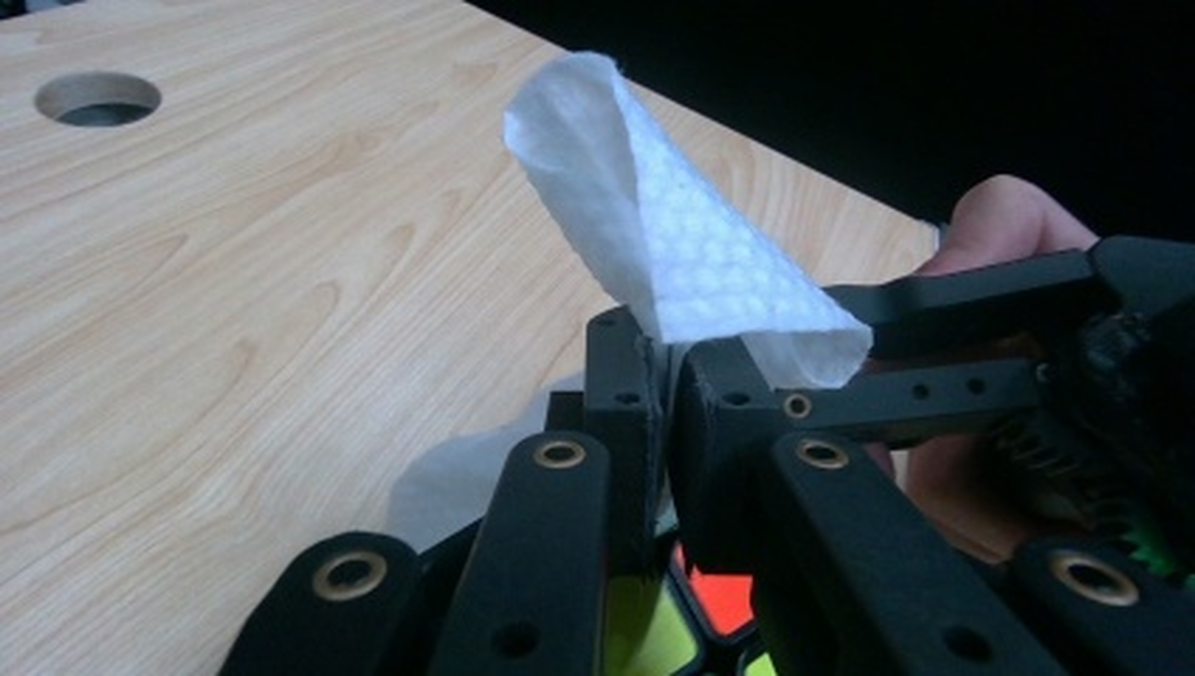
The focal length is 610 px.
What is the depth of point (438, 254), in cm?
28.0
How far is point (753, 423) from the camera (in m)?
0.08
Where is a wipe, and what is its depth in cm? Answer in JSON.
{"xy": [677, 257], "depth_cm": 9.7}
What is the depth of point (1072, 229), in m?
0.14
